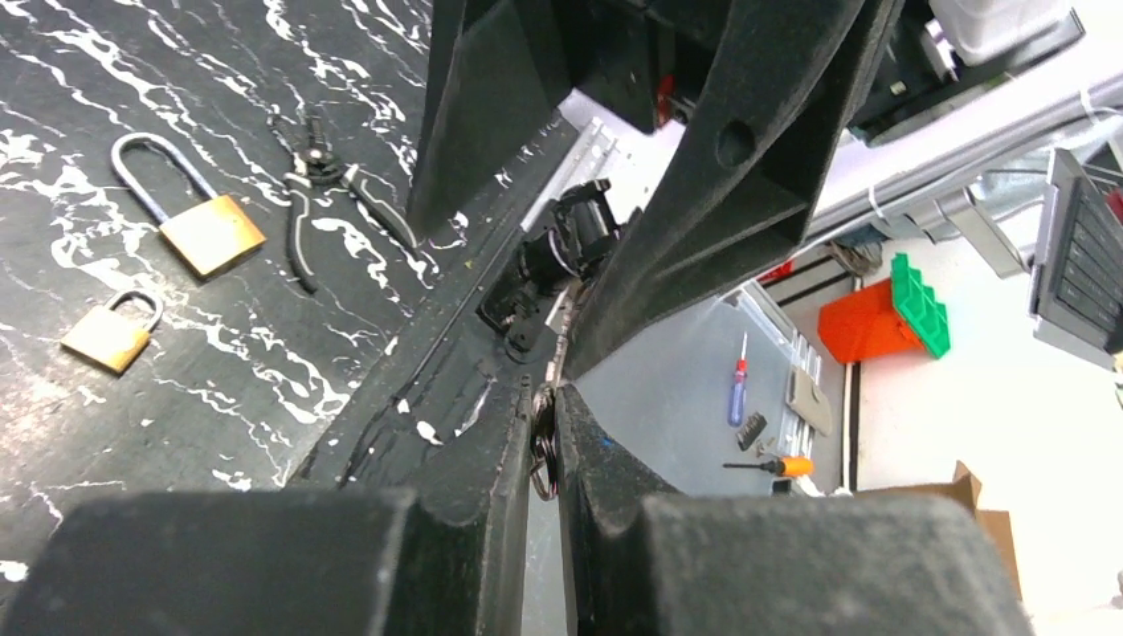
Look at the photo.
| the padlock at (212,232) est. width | 4.8 cm |
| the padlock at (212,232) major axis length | 12.0 cm |
